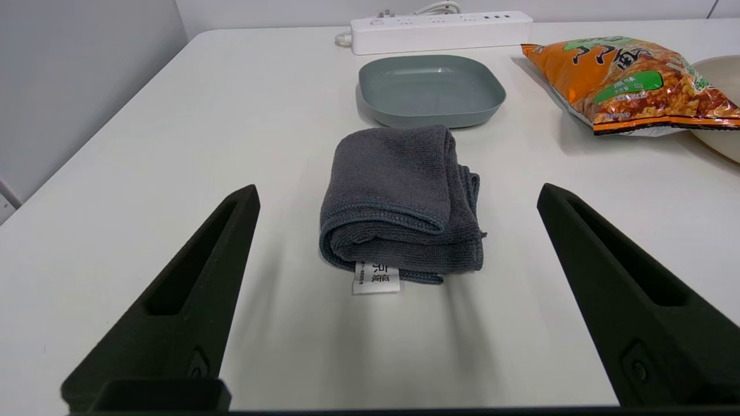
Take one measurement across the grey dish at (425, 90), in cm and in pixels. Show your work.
Real span ≈ 13.7 cm
Opposite edges: (361, 91), (504, 91)
Span in pixels = 504 - 361 = 143 px
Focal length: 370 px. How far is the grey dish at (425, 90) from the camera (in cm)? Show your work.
Depth = focal length * real span / span in pixels = 370 * 13.7 / 143 = 35.4 cm
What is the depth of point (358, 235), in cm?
19.7
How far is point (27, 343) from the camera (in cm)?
18.9
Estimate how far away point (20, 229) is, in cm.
25.2
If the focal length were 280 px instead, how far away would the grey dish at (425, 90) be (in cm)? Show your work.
Depth = focal length * real span / span in pixels = 280 * 13.7 / 143 = 26.8 cm
